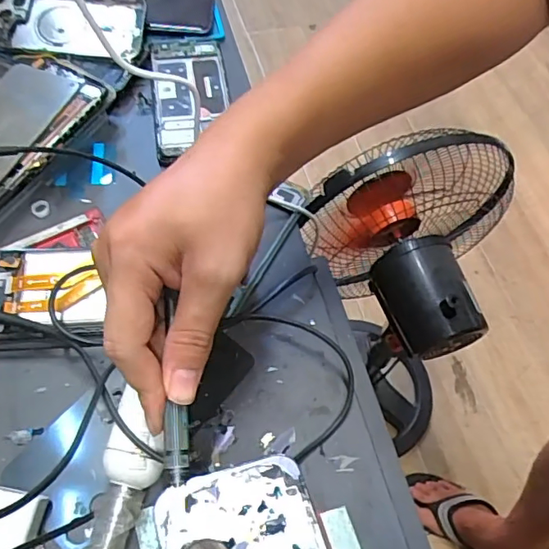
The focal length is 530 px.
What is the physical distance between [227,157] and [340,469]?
0.210 m

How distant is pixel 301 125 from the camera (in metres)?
0.291

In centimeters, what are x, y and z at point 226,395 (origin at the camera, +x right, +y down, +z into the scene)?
(-3.3, 8.2, 35.6)

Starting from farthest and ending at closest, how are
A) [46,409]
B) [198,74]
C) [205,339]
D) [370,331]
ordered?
[370,331]
[198,74]
[46,409]
[205,339]

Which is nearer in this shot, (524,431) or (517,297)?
(524,431)

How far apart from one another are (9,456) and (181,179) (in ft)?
0.699

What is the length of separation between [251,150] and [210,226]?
2.05 inches

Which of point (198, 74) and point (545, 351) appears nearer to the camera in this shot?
point (198, 74)

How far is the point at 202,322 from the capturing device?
0.258m

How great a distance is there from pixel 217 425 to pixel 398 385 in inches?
33.76

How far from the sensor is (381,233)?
30.39 inches

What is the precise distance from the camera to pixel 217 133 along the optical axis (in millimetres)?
279

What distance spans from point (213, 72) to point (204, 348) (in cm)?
35.0

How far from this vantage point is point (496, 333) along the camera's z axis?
126.4 centimetres

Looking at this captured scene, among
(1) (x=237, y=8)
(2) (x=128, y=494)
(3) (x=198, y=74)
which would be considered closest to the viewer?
(2) (x=128, y=494)

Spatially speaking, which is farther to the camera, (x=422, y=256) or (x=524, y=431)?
(x=524, y=431)

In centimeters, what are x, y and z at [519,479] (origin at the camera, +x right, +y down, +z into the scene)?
(49.4, 41.4, 107.2)

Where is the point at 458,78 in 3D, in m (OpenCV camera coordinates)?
(0.118, -0.126, 0.345)

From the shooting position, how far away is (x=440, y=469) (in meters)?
1.086

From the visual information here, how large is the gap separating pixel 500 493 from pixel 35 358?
1.000 meters

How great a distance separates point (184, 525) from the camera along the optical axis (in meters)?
0.252

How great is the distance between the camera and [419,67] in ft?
1.032

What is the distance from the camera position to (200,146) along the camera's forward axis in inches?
10.81
